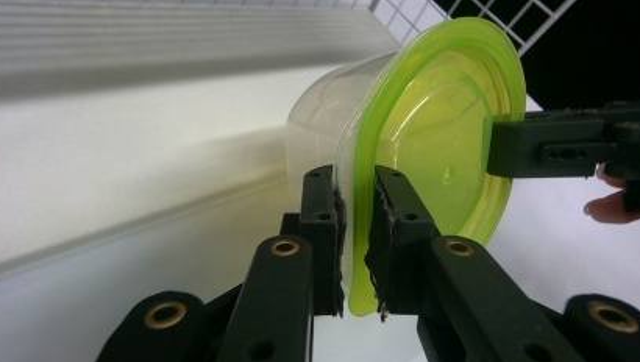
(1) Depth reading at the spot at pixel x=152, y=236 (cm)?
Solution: The depth is 16.2 centimeters.
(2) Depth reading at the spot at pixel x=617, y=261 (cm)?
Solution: The depth is 31.5 centimeters.
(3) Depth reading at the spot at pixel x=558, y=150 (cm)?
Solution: The depth is 12.3 centimeters.
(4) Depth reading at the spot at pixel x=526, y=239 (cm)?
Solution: The depth is 27.9 centimeters.
